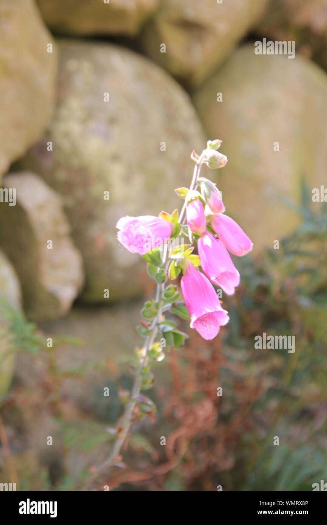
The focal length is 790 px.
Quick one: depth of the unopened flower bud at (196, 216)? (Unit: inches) Close to 18.9 inches.
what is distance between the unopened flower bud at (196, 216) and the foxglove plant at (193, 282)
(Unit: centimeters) My estimate is 4.8 centimeters.
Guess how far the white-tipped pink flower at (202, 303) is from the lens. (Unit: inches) The white-tipped pink flower at (202, 303) sits about 19.7 inches away.
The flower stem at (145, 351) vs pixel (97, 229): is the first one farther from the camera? No.
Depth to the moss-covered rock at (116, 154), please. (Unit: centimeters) Roughly 116.7 centimeters.
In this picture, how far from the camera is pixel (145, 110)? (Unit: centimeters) Estimated at 122.1 centimeters.
